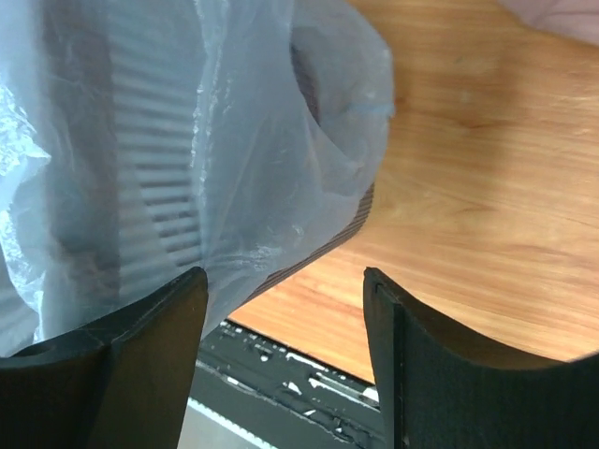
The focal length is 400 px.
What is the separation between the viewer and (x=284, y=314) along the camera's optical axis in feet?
1.400

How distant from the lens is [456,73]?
1.049 feet

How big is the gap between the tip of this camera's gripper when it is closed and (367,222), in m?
0.232

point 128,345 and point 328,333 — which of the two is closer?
point 128,345

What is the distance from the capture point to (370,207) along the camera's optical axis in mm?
365

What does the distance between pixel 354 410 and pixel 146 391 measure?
35.4 cm

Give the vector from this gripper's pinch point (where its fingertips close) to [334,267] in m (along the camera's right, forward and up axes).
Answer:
(0.040, 0.242, -0.023)

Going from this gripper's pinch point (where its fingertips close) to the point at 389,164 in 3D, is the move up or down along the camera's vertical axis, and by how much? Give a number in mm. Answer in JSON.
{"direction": "up", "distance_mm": 72}

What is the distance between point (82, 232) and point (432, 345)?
10.7 centimetres

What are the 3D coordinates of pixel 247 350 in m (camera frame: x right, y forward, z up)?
(-0.059, 0.456, -0.142)

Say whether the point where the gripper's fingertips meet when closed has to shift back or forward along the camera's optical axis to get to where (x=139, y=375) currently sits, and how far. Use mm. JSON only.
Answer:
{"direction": "back", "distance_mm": 63}

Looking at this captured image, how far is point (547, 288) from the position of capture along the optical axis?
30.7 centimetres

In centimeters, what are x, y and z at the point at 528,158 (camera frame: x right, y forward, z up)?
(17.4, 30.2, 5.0)

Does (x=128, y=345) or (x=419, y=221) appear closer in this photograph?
(x=128, y=345)

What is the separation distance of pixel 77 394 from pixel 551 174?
0.329m

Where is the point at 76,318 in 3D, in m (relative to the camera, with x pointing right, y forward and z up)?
(-0.069, 0.124, -0.029)

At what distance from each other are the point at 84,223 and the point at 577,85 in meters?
0.324

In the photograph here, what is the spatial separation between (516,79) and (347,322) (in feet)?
0.828

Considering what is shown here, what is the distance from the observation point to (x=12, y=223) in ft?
0.369

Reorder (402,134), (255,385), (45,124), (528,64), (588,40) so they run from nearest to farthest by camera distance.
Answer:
(45,124), (588,40), (528,64), (402,134), (255,385)

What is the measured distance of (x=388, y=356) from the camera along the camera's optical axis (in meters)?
0.104

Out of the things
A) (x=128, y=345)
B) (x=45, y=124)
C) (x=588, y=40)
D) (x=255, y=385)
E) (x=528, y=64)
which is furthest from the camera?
(x=255, y=385)

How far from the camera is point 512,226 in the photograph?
314 millimetres

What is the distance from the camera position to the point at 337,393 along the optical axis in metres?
0.407

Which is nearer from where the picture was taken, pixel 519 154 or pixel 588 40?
pixel 588 40

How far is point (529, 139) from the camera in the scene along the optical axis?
0.988ft

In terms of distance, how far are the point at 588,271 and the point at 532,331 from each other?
0.203ft
